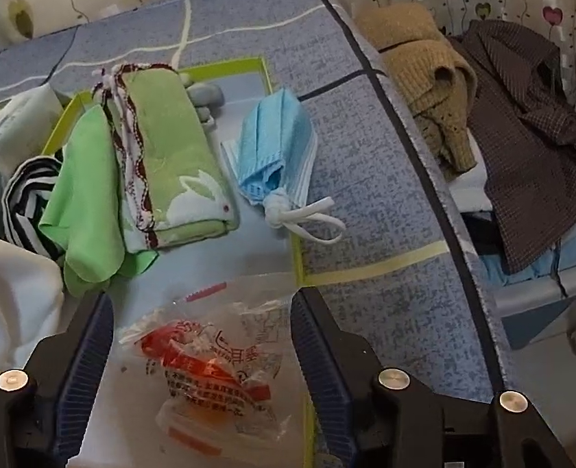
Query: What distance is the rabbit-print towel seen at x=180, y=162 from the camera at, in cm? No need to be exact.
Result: 21
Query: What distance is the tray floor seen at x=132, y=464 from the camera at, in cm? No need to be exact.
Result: 14
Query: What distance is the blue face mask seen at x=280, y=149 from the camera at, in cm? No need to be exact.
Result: 18
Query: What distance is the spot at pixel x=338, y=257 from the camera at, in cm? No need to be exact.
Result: 20
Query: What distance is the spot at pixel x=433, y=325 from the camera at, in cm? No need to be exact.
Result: 17
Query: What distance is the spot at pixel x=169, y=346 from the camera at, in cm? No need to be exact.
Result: 15
